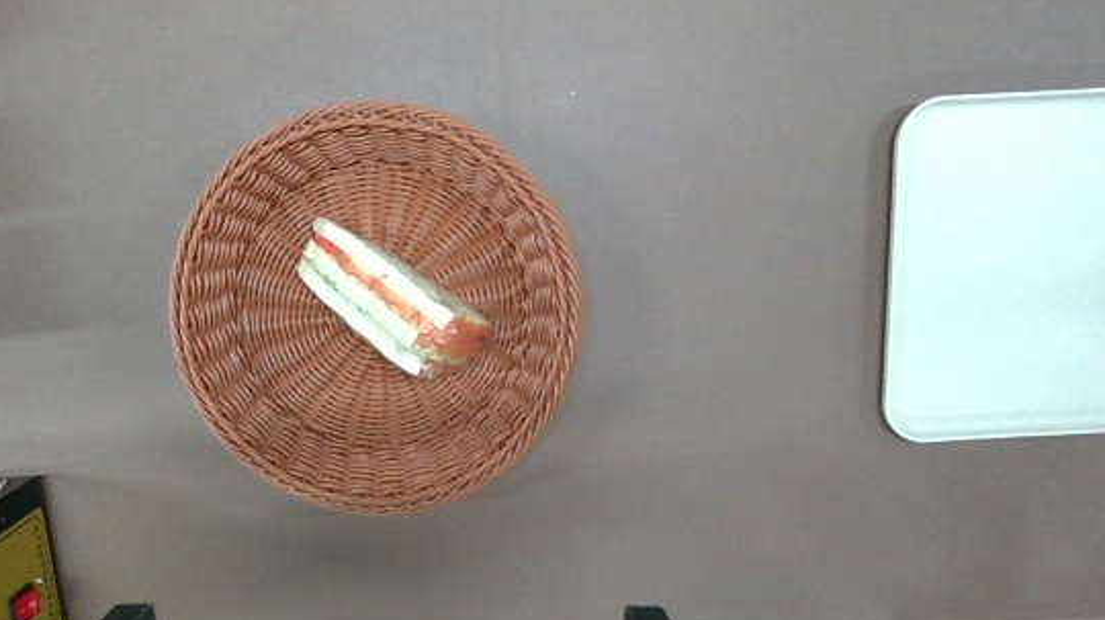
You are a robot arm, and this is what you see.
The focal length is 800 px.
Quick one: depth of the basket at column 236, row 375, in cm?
Around 59.9 cm
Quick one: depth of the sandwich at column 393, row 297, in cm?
Around 51.0 cm
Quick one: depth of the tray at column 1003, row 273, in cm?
Around 61.1 cm
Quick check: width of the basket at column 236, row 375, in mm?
Around 290 mm
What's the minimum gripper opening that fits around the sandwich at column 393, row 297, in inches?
Around 2.1 in
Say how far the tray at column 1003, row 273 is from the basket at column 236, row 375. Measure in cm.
Around 59.6 cm
